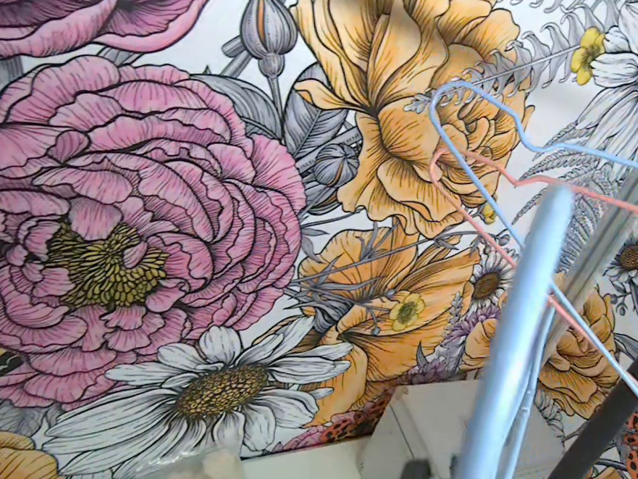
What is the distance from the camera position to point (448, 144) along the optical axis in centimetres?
55.3

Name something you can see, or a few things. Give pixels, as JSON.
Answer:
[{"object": "bare blue wire hanger", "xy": [521, 318]}]

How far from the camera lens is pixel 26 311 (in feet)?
1.725

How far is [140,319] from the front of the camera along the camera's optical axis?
1.869ft

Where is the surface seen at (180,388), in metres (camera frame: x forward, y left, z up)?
(0.644, 0.150, -0.161)

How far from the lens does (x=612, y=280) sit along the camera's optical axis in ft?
2.517

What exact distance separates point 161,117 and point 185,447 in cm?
42.6

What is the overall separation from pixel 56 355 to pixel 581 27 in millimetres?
662

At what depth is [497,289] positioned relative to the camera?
2.505 feet

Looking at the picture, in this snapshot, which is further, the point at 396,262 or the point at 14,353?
the point at 396,262

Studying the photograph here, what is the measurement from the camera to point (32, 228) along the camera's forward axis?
48.4 cm

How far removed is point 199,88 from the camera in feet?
1.492

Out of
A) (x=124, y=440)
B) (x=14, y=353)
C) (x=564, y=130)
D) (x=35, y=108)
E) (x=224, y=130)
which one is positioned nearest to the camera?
(x=35, y=108)

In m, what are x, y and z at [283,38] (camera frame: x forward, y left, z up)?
(0.448, 0.027, 0.168)

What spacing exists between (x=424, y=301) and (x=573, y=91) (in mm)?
351

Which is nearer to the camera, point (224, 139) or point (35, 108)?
point (35, 108)

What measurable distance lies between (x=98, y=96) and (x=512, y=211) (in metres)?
0.509

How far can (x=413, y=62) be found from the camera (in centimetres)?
49.7
